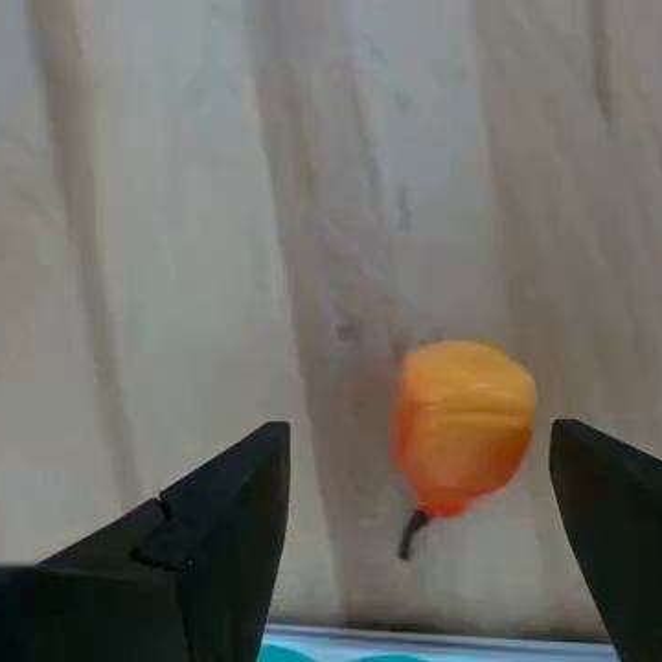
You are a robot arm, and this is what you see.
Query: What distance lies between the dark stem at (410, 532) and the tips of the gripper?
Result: 3.7cm
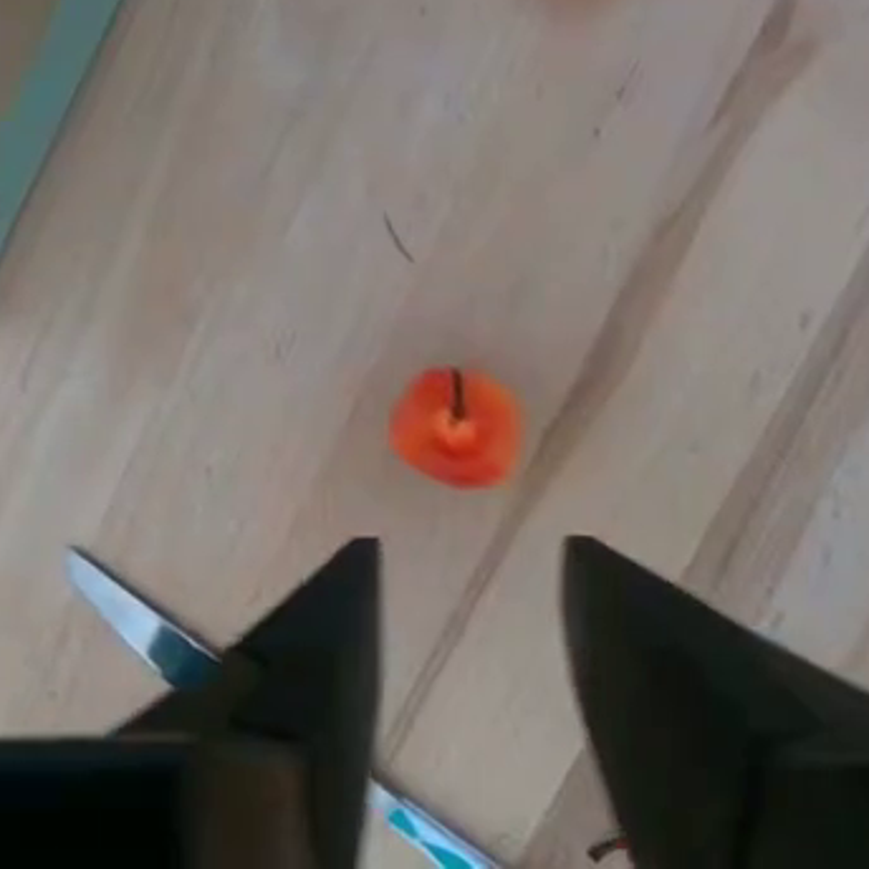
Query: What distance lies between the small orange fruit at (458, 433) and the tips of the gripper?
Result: 7.8cm
